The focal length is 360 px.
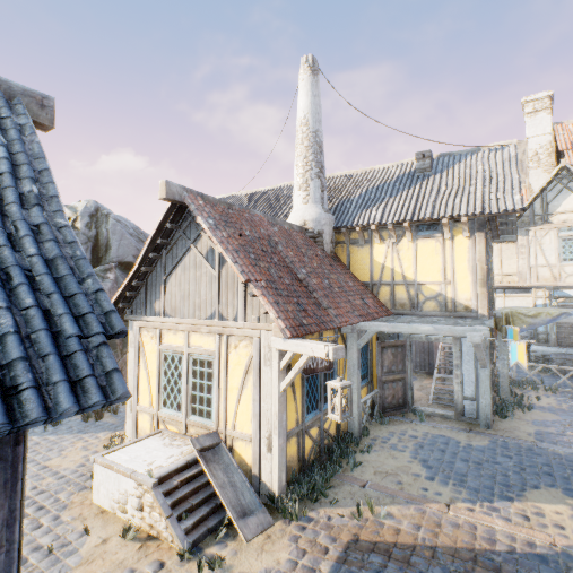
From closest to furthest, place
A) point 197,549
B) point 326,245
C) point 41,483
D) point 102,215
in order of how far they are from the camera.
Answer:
point 197,549 → point 41,483 → point 326,245 → point 102,215

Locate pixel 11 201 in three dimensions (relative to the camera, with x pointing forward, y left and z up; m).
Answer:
(2.94, 2.34, 0.72)

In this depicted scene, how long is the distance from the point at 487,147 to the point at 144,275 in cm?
1244

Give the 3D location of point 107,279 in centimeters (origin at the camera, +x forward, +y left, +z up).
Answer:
(1229, 620, 26)

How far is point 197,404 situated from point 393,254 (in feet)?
25.2

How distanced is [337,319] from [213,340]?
2.73 m

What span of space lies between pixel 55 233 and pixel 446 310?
10.5m

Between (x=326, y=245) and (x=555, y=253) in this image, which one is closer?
(x=326, y=245)

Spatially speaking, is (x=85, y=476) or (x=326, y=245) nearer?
(x=85, y=476)

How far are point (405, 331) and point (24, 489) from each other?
757cm

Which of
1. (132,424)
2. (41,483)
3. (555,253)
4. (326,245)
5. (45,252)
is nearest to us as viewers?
(45,252)

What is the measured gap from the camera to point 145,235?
50.6ft

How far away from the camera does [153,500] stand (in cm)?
572

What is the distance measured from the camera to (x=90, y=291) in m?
2.95

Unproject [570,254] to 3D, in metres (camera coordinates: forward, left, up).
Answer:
(18.03, -13.72, 1.59)

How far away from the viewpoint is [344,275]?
462 inches

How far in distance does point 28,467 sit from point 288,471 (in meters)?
5.52

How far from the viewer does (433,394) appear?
12810 mm

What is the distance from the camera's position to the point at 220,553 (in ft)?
17.6

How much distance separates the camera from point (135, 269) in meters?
7.96

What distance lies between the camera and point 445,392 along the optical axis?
12733 millimetres

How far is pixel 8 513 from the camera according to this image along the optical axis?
109 inches

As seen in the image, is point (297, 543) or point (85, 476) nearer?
point (297, 543)
